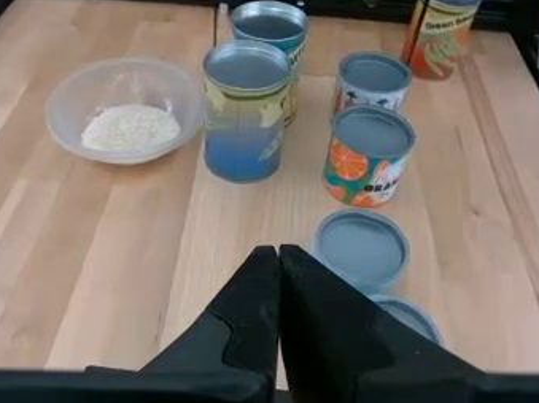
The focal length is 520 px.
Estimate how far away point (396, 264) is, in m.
0.355
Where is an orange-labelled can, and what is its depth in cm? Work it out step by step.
Position in the image: (434, 49)
Opposite edges: (412, 21), (468, 37)
Span in the image = sqrt((468 - 412)^2 + (37 - 21)^2) = 58 px
Real span: about 6.9 cm
Distance = focal length * real span / span in the image = 520 * 6.9 / 58 = 61.9 cm
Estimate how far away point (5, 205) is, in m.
0.477
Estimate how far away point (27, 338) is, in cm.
38.5
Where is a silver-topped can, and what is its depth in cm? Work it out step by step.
Position in the image: (374, 75)
Opposite edges: (336, 84), (409, 84)
Span in the image = 409 - 336 = 73 px
Real span: about 6.3 cm
Distance = focal length * real span / span in the image = 520 * 6.3 / 73 = 44.9 cm
